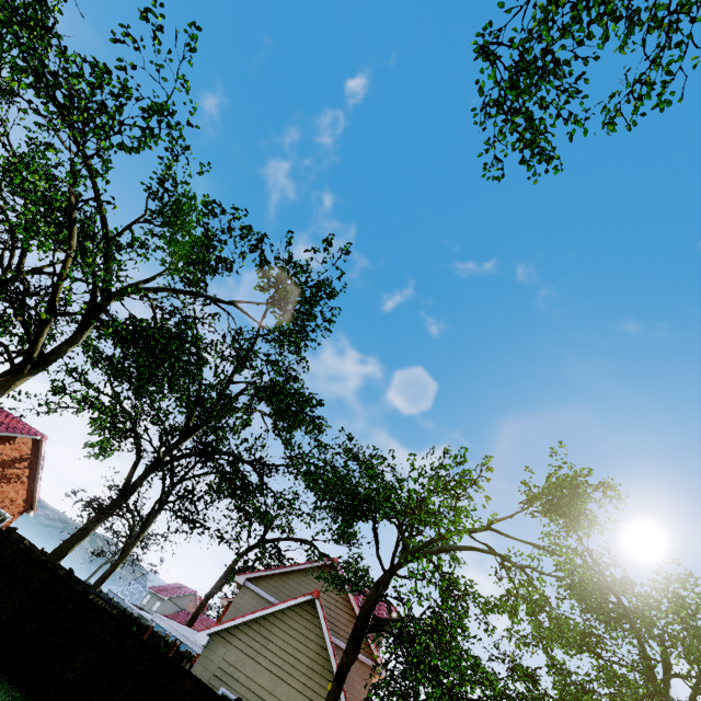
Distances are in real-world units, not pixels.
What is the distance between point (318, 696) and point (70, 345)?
15158 millimetres

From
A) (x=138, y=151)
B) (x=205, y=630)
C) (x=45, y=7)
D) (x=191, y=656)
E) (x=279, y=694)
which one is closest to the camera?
(x=138, y=151)

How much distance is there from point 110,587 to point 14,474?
76.1m

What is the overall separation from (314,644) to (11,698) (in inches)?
370

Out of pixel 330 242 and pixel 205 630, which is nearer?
pixel 205 630

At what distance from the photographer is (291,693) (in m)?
13.1

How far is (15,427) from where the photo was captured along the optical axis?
2228cm

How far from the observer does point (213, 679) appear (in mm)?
13086

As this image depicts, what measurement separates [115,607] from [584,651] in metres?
19.6

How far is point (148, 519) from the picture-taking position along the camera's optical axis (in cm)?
2103

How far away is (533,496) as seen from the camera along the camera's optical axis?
42.1 ft

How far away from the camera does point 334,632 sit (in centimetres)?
1847

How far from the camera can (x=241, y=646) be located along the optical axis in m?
13.9

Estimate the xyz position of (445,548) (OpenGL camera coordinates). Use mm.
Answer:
(3972, -8289, -14695)

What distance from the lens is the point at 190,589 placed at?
63.8 m

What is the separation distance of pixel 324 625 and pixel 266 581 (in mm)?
6709

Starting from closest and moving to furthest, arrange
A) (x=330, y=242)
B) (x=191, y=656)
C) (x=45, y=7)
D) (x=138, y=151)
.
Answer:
(x=138, y=151)
(x=45, y=7)
(x=330, y=242)
(x=191, y=656)

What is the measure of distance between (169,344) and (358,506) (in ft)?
31.8

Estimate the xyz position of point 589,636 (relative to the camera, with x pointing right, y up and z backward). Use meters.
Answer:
(8.18, -9.79, -11.98)

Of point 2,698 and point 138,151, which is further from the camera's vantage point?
point 2,698

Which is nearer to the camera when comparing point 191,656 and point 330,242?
point 330,242

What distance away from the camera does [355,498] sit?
14.9 meters

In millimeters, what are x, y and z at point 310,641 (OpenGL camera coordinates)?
(-1625, -11823, -14250)
